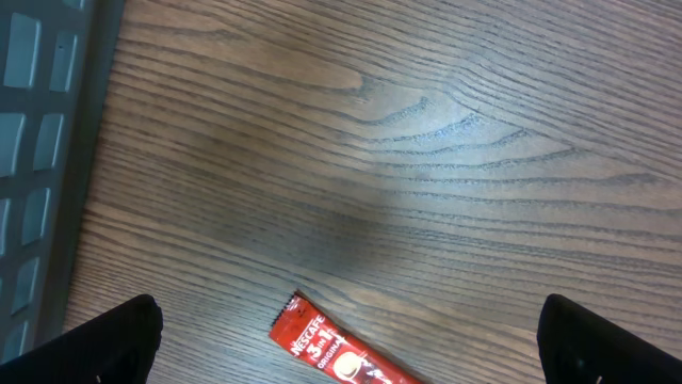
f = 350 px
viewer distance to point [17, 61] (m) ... 0.13
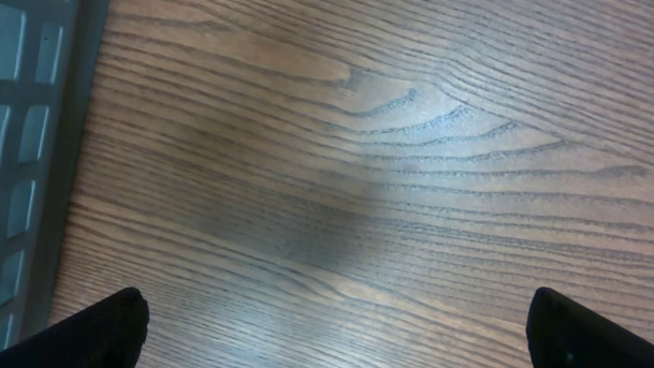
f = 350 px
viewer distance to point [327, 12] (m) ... 0.19
